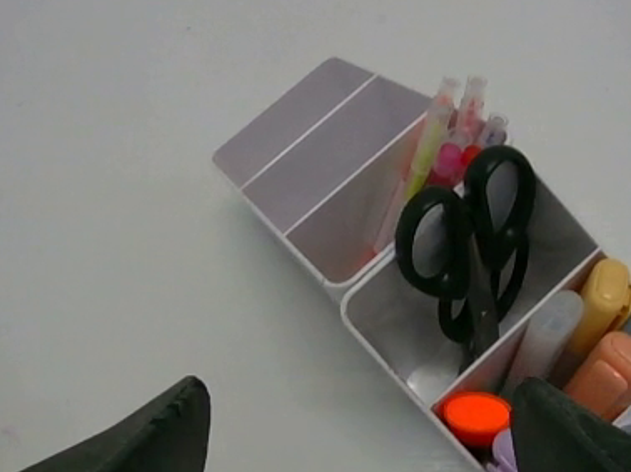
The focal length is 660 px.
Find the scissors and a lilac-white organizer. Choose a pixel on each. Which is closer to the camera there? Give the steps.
Scissors: pixel (484, 236), depth ≈ 25.6 cm
Lilac-white organizer: pixel (314, 164), depth ≈ 32.9 cm
Compare the depths: 25.6 < 32.9
Answer: scissors
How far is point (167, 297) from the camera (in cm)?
41.1
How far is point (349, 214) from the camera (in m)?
0.293
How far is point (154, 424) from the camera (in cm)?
11.0
